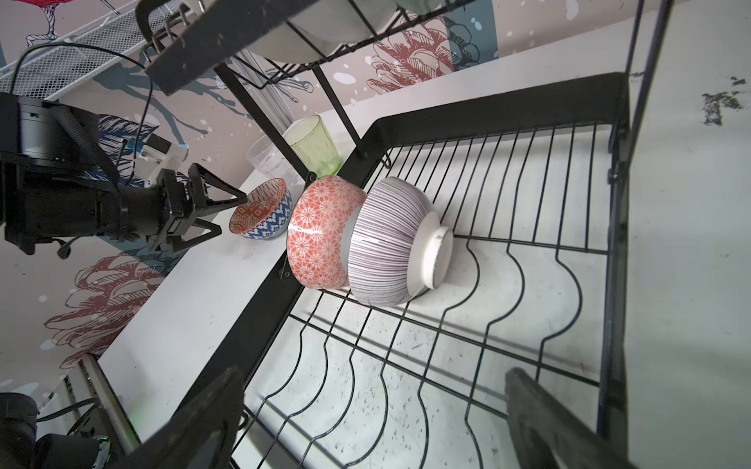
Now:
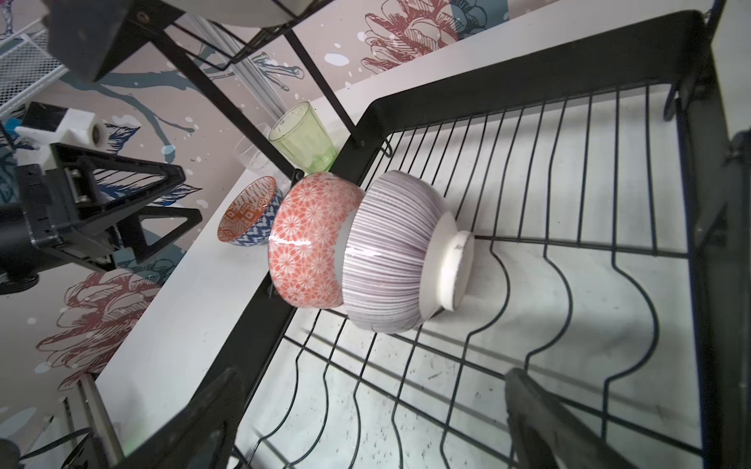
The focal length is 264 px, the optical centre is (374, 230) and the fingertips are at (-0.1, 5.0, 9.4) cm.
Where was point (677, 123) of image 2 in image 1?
[612, 156]
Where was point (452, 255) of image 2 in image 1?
[434, 242]
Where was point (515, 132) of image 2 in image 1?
[493, 154]
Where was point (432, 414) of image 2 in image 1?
[413, 374]
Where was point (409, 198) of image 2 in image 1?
[404, 198]
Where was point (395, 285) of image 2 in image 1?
[389, 262]
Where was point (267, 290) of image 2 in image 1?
[278, 272]
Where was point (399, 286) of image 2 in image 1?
[392, 263]
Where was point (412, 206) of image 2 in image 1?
[406, 204]
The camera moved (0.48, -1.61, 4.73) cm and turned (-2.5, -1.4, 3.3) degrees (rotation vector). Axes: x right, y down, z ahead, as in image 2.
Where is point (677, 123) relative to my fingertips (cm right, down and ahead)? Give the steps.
Match in image 1: (612, 156)
Lens distortion: small
Without the rotation = (612, 156) rotated by (2.5, 1.4, -3.3) degrees = (622, 127)
Parallax in x = 622 - 677 = -55 px
Pixels from centre = 622 - 374 = 248 px
Depth = (focal length * move right - pixels from centre * move ahead) / parallax = (264 * 0.48 - 248 * 4.73) / (-55) = (126.72 - 1173.04) / (-55) = -1046.32 / (-55) = 19.0 cm
Right of the camera: about 21.9 cm
Down from the camera: about -7.2 cm
From the fingertips = (right, down, depth) - fingertips = (21.9, -7.2, 19.0) - (-0.1, 5.0, 9.4) = (22.0, -12.2, 9.6) cm
Is that point where the fingertips would close? no
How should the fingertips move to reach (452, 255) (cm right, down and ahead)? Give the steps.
Match in image 1: (434, 242)
Lens distortion: small
Without the rotation = (434, 242) rotated by (2.5, 1.4, -3.3) degrees = (441, 227)
Parallax in y = 227 - 255 = -28 px
Pixels from centre = 227 - 230 = -3 px
Depth = (focal length * move down - pixels from centre * move ahead) / parallax = (264 * (-1.61) - (-3) * 4.73) / (-28) = (-425.04 - (-14.19)) / (-28) = -410.85 / (-28) = 14.7 cm
Right of the camera = (x - centre x) * depth / focal length = (452 - 374) * 14.7 / 264 = 4.3 cm
Down from the camera = (y - centre y) * depth / focal length = (255 - 230) * 14.7 / 264 = 1.4 cm
From the fingertips = (right, down, depth) - fingertips = (4.3, 1.4, 14.7) - (-0.1, 5.0, 9.4) = (4.4, -3.6, 5.3) cm
Is that point where the fingertips would close? no
